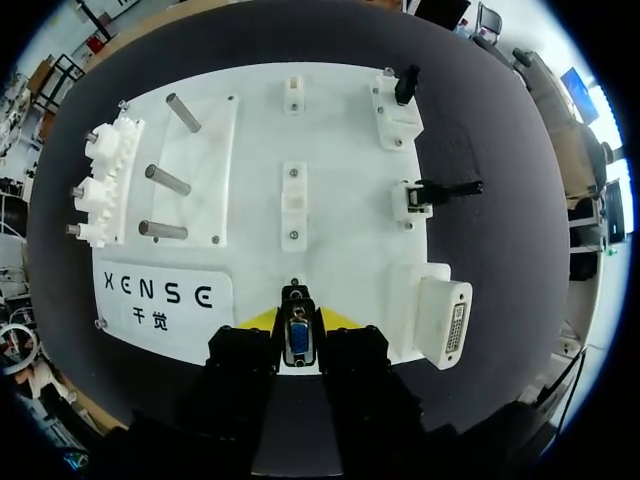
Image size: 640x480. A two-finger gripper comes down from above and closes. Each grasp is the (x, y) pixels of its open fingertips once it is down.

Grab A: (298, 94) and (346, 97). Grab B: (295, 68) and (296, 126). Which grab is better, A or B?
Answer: B

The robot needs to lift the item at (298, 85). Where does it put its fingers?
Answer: [[269, 95], [318, 94]]

